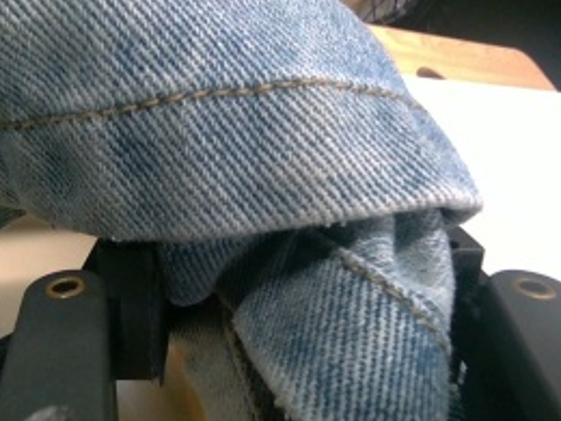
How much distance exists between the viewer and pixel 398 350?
2.57 inches

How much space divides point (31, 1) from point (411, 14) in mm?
1698

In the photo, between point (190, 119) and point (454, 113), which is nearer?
point (190, 119)

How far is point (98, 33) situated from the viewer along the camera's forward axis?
59mm

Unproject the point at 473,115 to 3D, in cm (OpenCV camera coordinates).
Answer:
(18.6, -9.3, 48.2)

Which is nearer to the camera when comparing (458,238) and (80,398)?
(80,398)

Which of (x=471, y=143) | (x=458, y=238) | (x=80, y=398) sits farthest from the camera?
(x=471, y=143)

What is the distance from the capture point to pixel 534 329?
2.71 inches

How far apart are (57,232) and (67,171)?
0.169 metres

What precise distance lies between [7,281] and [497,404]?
194mm

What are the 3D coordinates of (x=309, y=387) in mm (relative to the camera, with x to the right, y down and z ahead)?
(4, 25, 67)

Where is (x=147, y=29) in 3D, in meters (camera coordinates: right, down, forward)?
(-0.018, -0.024, 0.060)

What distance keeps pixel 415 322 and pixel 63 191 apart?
0.174ft

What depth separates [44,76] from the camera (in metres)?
0.060

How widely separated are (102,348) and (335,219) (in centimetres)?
3.5

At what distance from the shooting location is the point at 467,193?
0.241 feet

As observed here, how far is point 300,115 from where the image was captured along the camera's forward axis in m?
0.063

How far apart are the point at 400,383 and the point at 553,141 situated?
0.546 m

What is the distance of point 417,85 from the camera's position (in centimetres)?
46.7

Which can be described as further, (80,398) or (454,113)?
(454,113)

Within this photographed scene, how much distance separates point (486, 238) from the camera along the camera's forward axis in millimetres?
381

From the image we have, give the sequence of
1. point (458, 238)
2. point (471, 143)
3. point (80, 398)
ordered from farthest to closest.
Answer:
point (471, 143), point (458, 238), point (80, 398)

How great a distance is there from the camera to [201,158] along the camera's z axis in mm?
63
